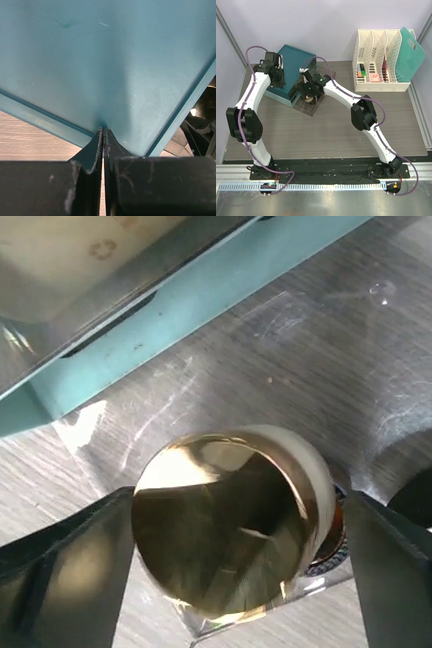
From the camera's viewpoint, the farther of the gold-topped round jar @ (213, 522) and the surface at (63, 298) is the gold-topped round jar @ (213, 522).
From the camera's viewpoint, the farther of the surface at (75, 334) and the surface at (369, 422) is the surface at (369, 422).
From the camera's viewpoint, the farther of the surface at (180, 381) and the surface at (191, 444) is the surface at (180, 381).
